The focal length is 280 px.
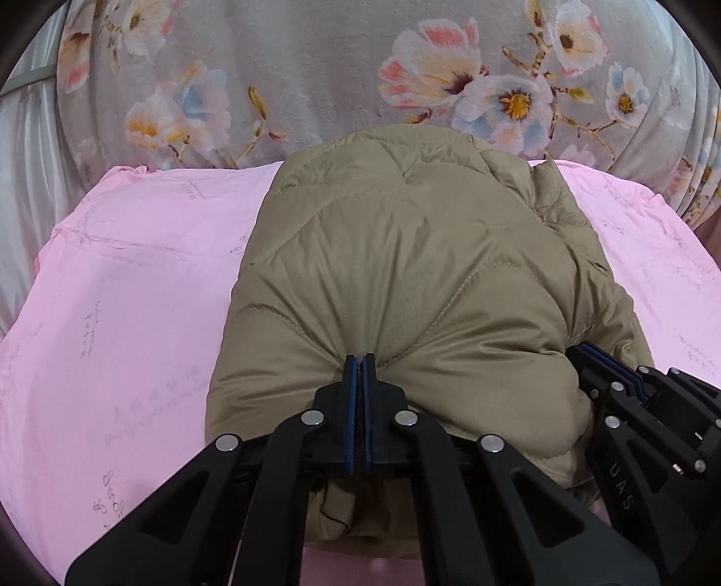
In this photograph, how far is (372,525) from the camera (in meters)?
0.076

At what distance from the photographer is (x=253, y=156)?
458 mm

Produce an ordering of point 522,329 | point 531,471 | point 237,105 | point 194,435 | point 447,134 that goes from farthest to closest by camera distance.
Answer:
point 237,105
point 447,134
point 194,435
point 522,329
point 531,471

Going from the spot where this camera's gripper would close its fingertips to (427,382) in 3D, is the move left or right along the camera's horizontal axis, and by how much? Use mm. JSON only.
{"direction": "right", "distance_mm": 26}

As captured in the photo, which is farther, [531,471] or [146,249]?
[146,249]

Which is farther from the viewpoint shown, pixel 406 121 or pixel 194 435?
pixel 406 121

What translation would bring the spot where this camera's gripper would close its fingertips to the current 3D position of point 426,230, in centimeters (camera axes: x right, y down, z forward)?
(3.2, -6.5, 0.1)

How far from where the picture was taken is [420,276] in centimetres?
11.9

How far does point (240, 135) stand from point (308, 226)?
0.422m

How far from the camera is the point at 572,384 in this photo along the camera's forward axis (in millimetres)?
90

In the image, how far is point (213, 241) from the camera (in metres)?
0.292

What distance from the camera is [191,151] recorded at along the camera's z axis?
429mm

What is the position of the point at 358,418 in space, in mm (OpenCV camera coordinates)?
(-1, 41, 85)

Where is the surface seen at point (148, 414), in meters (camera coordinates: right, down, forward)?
(-0.146, 0.084, 0.136)

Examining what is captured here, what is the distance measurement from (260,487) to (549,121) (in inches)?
25.24

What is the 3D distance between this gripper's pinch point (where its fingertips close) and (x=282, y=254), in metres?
0.067

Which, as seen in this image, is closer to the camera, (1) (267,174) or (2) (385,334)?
(2) (385,334)

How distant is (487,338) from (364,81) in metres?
0.444

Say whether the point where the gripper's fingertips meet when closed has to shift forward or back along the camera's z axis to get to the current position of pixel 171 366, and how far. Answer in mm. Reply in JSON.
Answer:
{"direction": "forward", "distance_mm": 39}

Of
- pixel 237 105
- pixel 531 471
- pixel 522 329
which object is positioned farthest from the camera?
pixel 237 105

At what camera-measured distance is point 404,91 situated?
0.371 meters

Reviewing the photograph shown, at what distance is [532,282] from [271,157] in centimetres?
49.5

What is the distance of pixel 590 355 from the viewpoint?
0.349 ft

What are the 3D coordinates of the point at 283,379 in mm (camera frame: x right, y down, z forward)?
(-31, 35, 106)

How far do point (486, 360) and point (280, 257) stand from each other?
0.107m

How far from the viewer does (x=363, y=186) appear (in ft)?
0.521

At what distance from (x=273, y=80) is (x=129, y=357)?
0.443m
